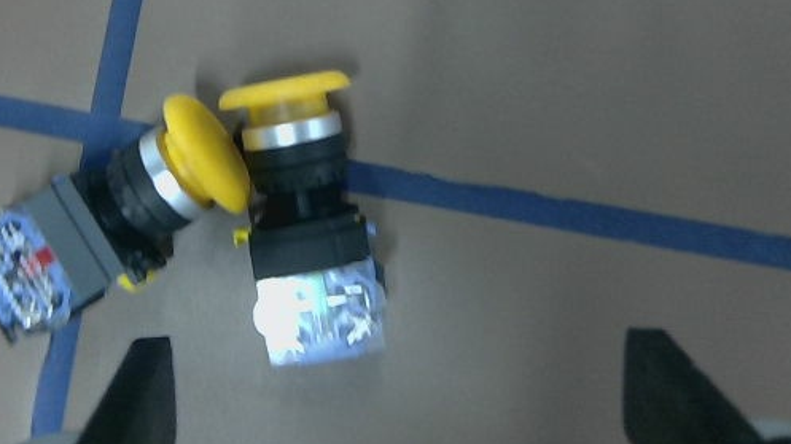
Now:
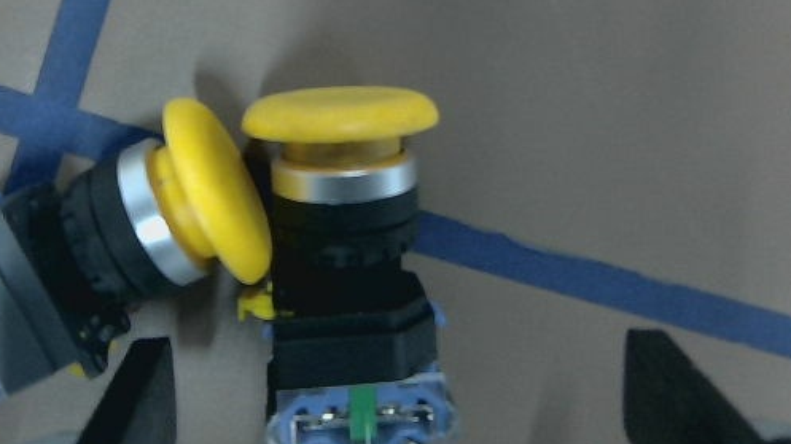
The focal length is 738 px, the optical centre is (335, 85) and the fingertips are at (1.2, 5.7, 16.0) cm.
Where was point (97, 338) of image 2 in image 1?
[140, 265]
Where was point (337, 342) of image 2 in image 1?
[293, 243]
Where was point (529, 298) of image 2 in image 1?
[452, 219]
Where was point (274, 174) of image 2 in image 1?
[243, 135]
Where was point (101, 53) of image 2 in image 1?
[132, 78]
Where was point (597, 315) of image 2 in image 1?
[506, 228]
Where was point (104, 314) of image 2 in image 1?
[144, 249]
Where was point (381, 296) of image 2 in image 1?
[322, 211]
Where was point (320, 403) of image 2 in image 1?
[288, 289]
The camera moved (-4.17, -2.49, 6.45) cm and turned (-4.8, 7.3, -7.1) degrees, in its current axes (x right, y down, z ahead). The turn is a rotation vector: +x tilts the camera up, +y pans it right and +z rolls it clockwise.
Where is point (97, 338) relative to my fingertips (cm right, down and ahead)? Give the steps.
Same point in image 1: (140, 265)
Lens distortion: small
With the camera's turn undone = (140, 265) rotated by (4.8, -7.3, 7.1) degrees = (22, 175)
Parallax in y = 175 - 338 = -163 px
Pixels from centre = 175 - 85 = 90 px
Depth = (focal length * move down - pixels from centre * move ahead) / parallax = (738 * (-2.49) - 90 * 6.45) / (-163) = (-1837.62 - 580.5) / (-163) = -2418.12 / (-163) = 14.8 cm
Right of the camera = (x - centre x) * depth / focal length = (97 - 335) * 14.8 / 738 = -4.8 cm
Down from the camera = (y - centre y) * depth / focal length = (338 - 85) * 14.8 / 738 = 5.1 cm
From the fingertips = (right, down, depth) - fingertips = (-4.8, 5.1, 14.8) - (1.2, 5.7, 16.0) = (-6.0, -0.6, -1.2) cm
Between the fingers? no
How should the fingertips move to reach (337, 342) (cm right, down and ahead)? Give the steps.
Same point in image 1: (293, 243)
Lens distortion: small
With the camera's turn undone = (293, 243) rotated by (4.8, -7.3, 7.1) degrees = (183, 169)
Parallax in y = 169 - 342 = -173 px
Pixels from centre = 169 - 85 = 84 px
Depth = (focal length * move down - pixels from centre * move ahead) / parallax = (738 * (-2.49) - 84 * 6.45) / (-173) = (-1837.62 - 541.8) / (-173) = -2379.42 / (-173) = 13.8 cm
Right of the camera = (x - centre x) * depth / focal length = (337 - 335) * 13.8 / 738 = 0.0 cm
Down from the camera = (y - centre y) * depth / focal length = (342 - 85) * 13.8 / 738 = 4.8 cm
From the fingertips = (right, down, depth) - fingertips = (0.0, 4.8, 13.8) - (1.2, 5.7, 16.0) = (-1.2, -0.9, -2.2) cm
Between the fingers? maybe
